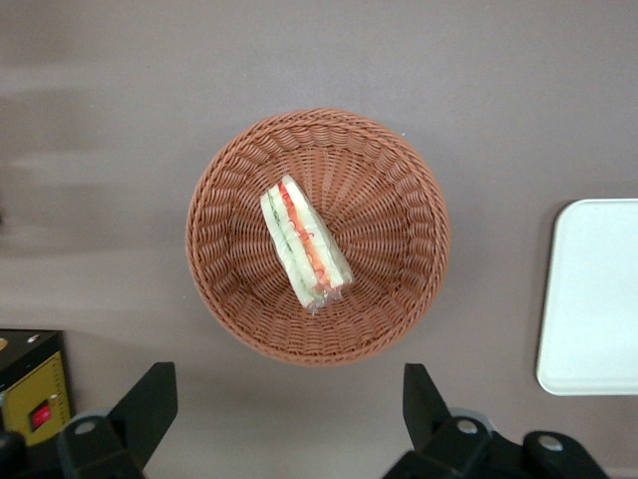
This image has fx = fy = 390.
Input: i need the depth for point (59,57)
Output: 44.0 centimeters
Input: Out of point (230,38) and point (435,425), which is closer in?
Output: point (435,425)
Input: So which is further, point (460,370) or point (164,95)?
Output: point (460,370)
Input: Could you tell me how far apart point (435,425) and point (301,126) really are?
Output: 34.6 centimeters
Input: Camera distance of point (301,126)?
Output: 40.4 centimeters
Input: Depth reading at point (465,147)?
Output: 45.6 centimeters
